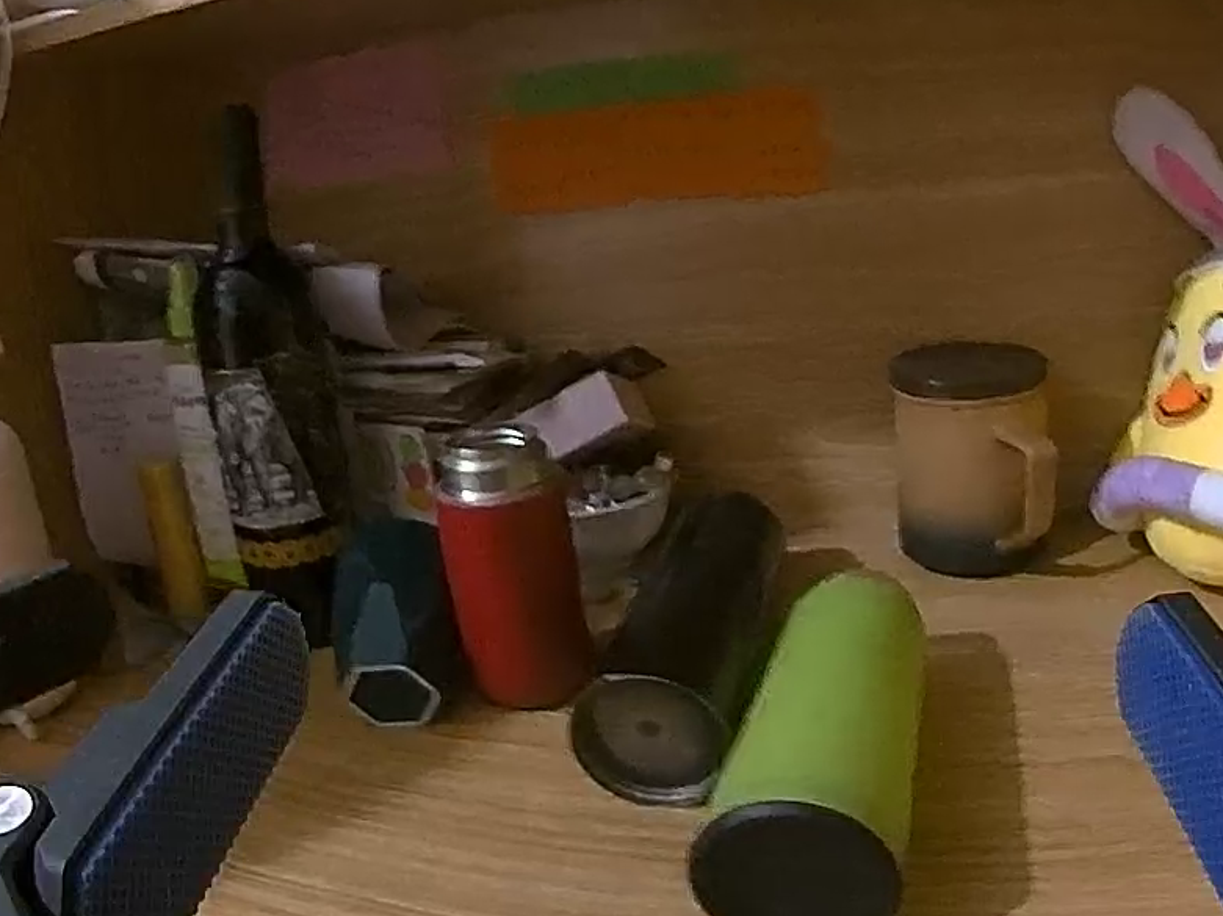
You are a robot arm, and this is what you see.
Query: Camera-to-lime green cup seen at [799, 858] range? Round it. Write numbers in words.
Result: Twenty-five centimetres
Query: The red flask seen at [503, 492] — how wide is it in reality? Round it. Write numbers in words.
Result: Six centimetres
Query: Roughly how far is the red flask seen at [503, 492] from the brown mug seen at [973, 400] in the actual scene? Round it. Write numbers in words.
Result: Twenty-four centimetres
Query: quick check: the red flask seen at [503, 492] or the brown mug seen at [973, 400] closer to cam?
Result: The red flask
